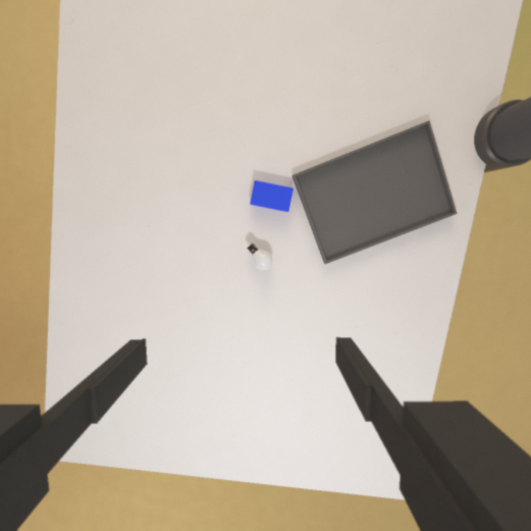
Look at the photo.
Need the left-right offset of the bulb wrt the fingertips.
Roughly 0.1 inches to the right for the bulb.
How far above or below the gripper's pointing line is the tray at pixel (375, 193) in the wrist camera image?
That's 3.8 inches up, gripper frame.
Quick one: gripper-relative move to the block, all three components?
Shift 0.7 inches to the right, 3.5 inches up and 11.7 inches forward.
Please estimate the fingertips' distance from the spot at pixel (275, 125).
14.5 inches in a straight line.
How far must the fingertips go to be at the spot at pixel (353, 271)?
13.8 inches, roughly.
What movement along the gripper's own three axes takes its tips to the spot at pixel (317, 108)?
To get to the spot at pixel (317, 108): 3.3 inches to the right, 8.5 inches up and 12.4 inches forward.
